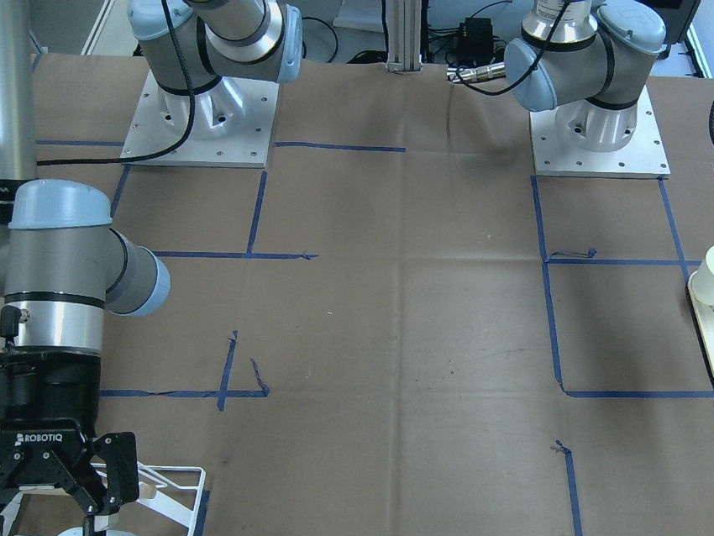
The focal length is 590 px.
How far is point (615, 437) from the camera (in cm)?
83.7
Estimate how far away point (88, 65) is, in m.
1.161
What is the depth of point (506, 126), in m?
1.125
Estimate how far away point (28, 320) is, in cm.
48.0
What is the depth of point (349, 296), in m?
0.937
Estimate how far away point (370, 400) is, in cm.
84.6
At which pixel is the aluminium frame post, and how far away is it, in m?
(404, 18), 1.090 m
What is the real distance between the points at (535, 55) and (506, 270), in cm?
33.4
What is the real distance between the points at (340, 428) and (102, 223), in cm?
41.8
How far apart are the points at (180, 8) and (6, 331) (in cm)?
62.8
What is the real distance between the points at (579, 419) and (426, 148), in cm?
57.2
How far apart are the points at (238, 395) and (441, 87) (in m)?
0.701
